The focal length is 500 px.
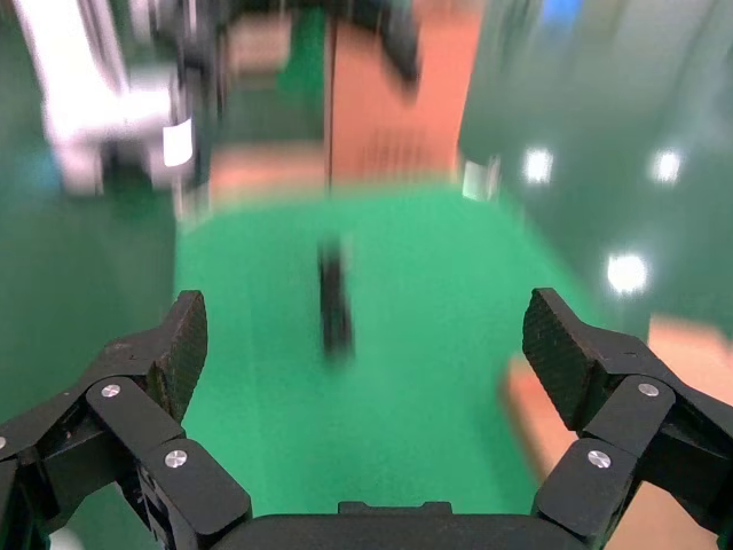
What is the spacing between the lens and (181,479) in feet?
0.248

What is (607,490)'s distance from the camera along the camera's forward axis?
7.6 centimetres

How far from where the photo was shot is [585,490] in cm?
7.6

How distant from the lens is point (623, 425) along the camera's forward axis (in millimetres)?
91
